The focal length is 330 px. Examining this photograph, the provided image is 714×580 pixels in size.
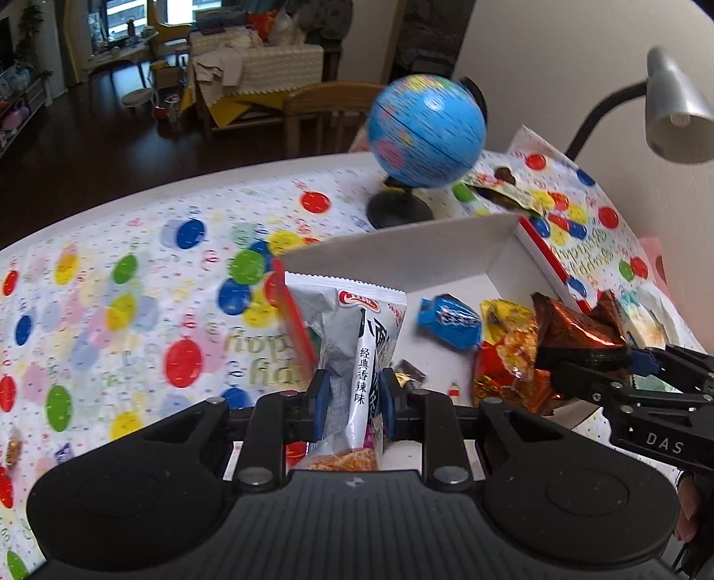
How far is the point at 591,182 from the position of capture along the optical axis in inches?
19.20

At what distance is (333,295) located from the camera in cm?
15.2

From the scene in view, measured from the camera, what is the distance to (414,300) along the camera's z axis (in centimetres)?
38.4

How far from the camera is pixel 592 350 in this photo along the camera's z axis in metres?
0.16

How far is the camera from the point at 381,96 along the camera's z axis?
322 mm

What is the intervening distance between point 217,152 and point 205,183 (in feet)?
5.02

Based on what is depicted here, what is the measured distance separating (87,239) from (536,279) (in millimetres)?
597

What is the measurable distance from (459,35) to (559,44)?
10.434 feet

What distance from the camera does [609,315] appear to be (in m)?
0.18

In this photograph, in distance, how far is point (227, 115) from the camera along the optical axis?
5.292ft

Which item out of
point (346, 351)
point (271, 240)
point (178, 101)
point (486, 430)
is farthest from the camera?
point (178, 101)

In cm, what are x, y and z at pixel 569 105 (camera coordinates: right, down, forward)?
(54.7, -48.9, 61.3)

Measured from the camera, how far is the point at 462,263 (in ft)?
1.25

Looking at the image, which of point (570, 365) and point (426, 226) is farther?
point (426, 226)

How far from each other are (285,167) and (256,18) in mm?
2188

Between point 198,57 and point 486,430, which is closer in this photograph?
point 486,430

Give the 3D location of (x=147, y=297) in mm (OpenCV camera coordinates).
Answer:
(-238, 0, 333)

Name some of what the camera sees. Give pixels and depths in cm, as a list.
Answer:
- yellow-red packet (509,348): 28.4 cm
- box (402,254): 32.1 cm
- blue packet (451,317): 32.8 cm
- balloon tablecloth (134,290): 33.5 cm
